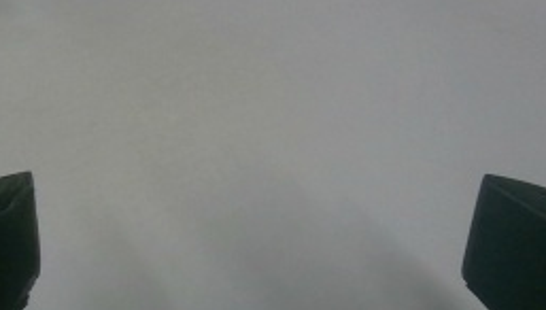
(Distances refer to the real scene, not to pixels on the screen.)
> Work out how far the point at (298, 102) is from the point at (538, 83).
roughly 11.9 cm
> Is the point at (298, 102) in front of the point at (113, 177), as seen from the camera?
no
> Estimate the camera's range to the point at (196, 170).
roughly 18.4 cm
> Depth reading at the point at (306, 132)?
roughly 20.5 cm
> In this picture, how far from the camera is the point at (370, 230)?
roughly 17.5 cm
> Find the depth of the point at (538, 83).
roughly 24.5 cm
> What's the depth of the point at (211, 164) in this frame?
roughly 18.7 cm
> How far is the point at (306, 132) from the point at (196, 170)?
roughly 5.2 cm
